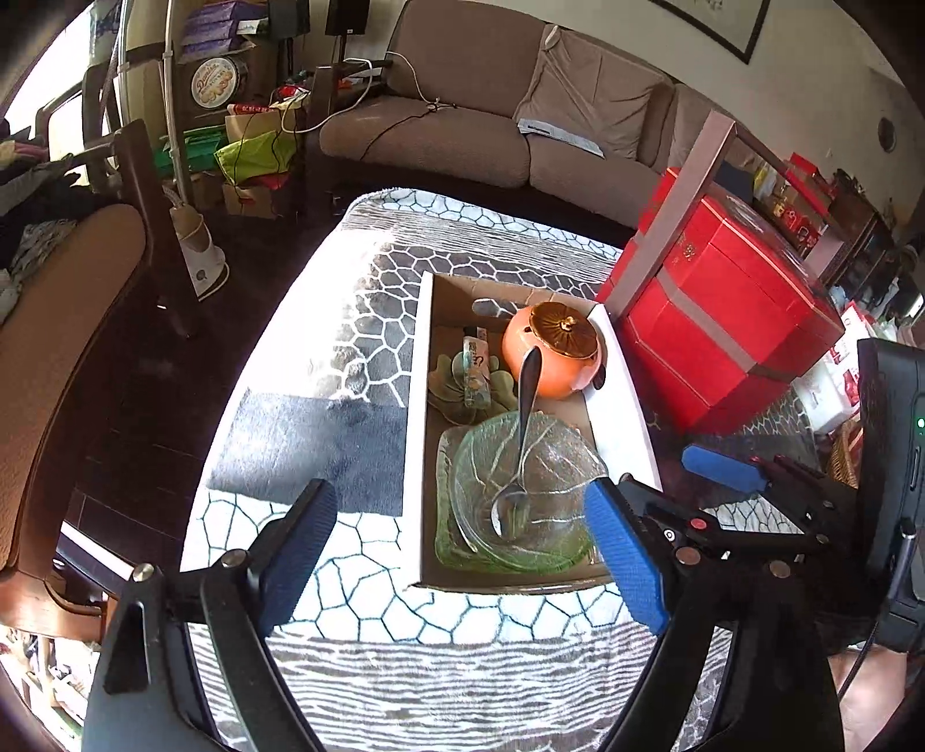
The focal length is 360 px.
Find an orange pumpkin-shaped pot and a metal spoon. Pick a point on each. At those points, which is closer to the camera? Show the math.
Orange pumpkin-shaped pot: at (554, 327), depth ≈ 29.3 cm
Metal spoon: at (509, 507), depth ≈ 17.8 cm
Compare the depths: 17.8 < 29.3
Closer: metal spoon
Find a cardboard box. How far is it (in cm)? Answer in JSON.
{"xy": [608, 419], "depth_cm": 29.9}
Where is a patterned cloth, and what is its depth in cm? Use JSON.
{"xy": [383, 664], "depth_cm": 18.0}
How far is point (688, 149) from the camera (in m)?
1.05
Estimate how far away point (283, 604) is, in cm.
6.7
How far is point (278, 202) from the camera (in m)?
1.01
